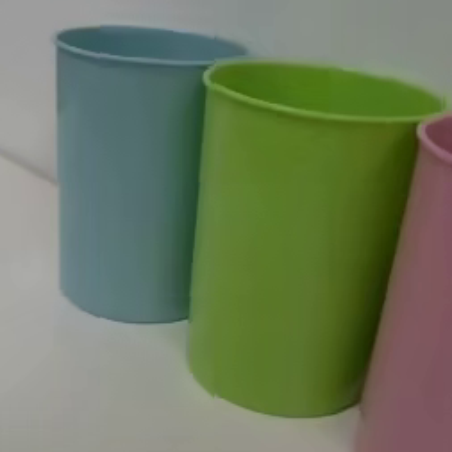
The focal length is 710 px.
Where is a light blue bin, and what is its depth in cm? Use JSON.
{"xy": [131, 124], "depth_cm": 52.9}
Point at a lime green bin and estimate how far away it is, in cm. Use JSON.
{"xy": [301, 208], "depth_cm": 43.8}
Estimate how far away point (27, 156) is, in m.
0.933
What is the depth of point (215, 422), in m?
0.504
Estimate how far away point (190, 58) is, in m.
0.646
